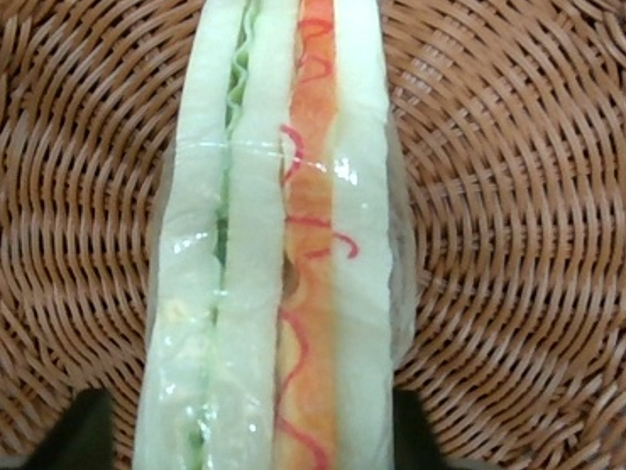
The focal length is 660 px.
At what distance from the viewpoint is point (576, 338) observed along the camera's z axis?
0.725ft

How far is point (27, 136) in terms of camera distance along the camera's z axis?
8.59 inches

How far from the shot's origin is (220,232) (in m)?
0.133

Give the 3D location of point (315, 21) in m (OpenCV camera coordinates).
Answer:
(0.001, -0.051, 0.154)

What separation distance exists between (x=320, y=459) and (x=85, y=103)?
0.475ft

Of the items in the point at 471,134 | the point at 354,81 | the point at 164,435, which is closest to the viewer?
the point at 164,435

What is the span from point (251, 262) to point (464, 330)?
0.116 metres

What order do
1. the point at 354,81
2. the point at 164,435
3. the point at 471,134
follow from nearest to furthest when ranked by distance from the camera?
the point at 164,435 < the point at 354,81 < the point at 471,134

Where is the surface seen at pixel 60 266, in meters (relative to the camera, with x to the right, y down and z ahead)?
(-0.089, 0.011, 0.230)

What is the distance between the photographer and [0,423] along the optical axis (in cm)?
22.9

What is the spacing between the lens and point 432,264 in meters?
0.219

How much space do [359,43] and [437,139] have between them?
6.4cm

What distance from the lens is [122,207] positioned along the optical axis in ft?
0.729

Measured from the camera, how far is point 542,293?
21.7cm

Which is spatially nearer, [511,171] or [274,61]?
[274,61]

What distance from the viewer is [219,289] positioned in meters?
0.129

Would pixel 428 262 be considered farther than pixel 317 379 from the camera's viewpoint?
Yes

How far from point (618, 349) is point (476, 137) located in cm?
8.7

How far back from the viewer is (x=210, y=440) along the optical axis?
0.389 ft

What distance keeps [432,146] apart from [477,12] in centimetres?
4.2

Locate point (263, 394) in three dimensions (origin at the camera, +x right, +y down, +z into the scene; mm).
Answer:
(-9, 29, 121)

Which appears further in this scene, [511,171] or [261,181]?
[511,171]

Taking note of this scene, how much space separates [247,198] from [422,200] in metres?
0.091
